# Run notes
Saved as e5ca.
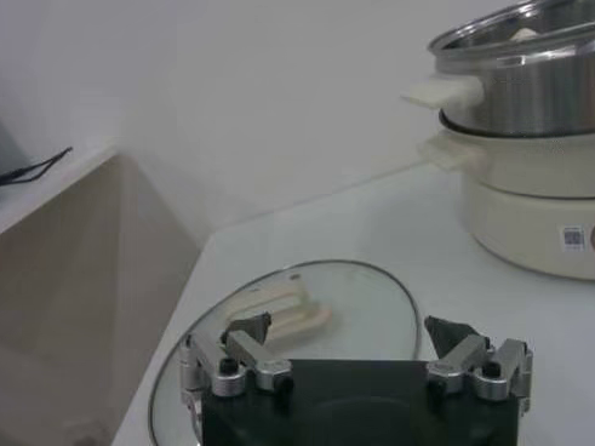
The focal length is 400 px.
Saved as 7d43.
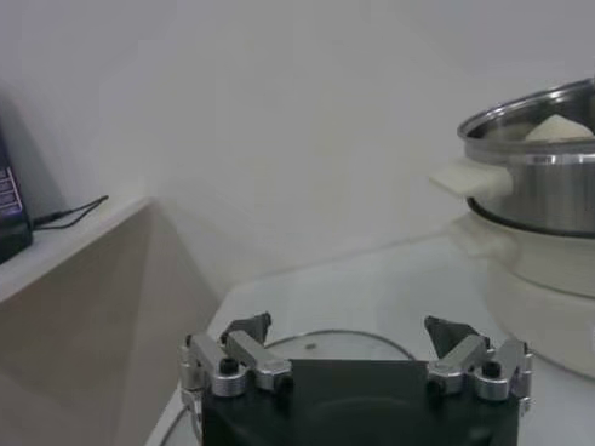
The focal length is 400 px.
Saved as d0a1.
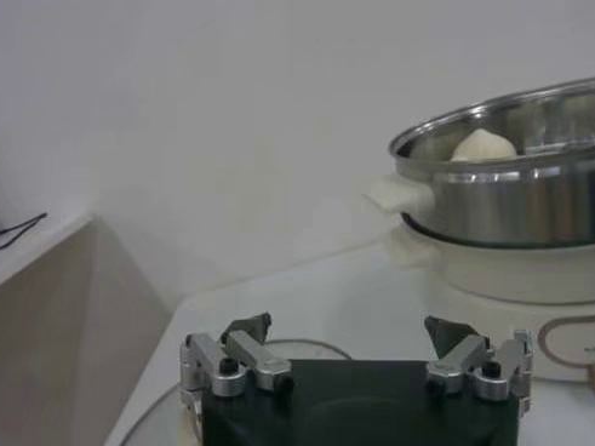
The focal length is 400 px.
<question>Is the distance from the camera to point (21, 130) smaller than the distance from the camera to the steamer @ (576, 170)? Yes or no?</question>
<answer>No</answer>
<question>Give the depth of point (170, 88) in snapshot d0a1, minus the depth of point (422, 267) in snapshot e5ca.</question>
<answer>20.1 cm</answer>
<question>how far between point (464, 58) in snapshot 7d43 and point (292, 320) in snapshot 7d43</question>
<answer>47.0 cm</answer>
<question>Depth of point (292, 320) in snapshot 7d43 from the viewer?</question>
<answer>58.3 cm</answer>
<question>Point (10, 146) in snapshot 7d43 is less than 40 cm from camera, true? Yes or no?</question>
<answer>No</answer>
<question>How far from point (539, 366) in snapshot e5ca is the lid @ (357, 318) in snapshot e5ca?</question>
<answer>17.8 cm</answer>
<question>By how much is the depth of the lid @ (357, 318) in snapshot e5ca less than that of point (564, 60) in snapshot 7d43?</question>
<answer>14.5 cm</answer>
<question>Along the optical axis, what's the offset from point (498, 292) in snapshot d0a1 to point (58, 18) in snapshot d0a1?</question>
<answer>28.8 cm</answer>
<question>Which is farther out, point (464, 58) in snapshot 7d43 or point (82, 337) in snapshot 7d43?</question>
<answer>Point (82, 337) in snapshot 7d43</answer>
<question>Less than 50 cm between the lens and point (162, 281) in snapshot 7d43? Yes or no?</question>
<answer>No</answer>
